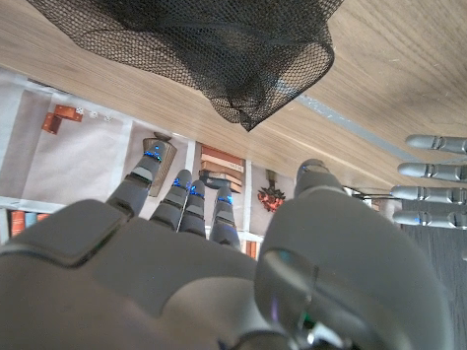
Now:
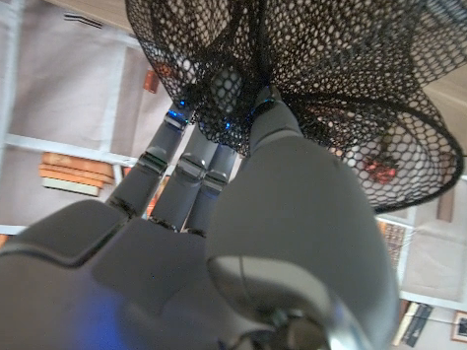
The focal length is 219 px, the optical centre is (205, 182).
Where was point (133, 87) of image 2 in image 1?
[29, 128]
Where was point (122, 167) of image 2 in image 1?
[9, 210]
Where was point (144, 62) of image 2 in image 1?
[44, 105]
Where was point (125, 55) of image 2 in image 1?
[22, 98]
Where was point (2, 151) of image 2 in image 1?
out of view
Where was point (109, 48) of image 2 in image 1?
[3, 89]
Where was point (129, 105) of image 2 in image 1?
[24, 145]
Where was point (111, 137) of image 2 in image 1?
out of view
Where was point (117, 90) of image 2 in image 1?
[10, 129]
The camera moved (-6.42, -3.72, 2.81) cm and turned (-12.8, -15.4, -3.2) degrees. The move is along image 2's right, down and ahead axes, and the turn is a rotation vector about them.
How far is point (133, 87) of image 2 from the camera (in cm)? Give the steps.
In image 1: (29, 128)
Lens distortion: small, but non-square pixels can throw off triangulation
Depth ≈ 41.2 cm
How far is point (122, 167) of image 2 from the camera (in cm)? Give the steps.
In image 1: (9, 210)
Lens distortion: small
Without the rotation = (9, 210) rotated by (12.8, 15.4, 3.2) degrees = (96, 152)
Disparity in x = 96 - 122 = -26 px
Pixels from centre = 96 - 205 = -109 px
Depth = (focal length * move right - pixels from centre * move ahead) / disparity = (219 * (-6.42) - (-109) * 2.81) / (-26) = (-1405.98 - (-306.29)) / (-26) = -1099.69 / (-26) = 42.3 cm
